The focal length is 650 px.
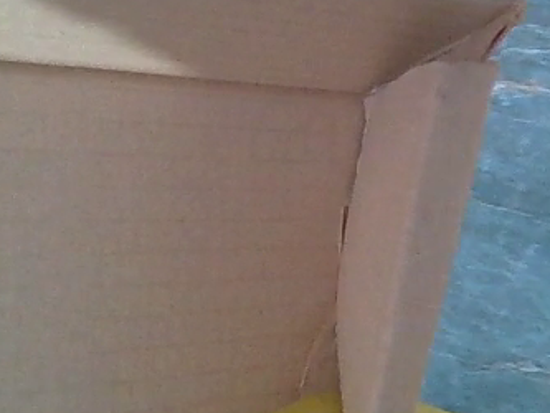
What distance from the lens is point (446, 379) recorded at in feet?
0.71

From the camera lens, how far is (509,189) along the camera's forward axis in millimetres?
233

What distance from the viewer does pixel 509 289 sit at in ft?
0.72

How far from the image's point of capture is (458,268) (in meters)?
0.23

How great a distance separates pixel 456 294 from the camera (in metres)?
0.23

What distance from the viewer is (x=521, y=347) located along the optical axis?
0.698 feet

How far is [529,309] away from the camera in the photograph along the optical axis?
0.22 meters
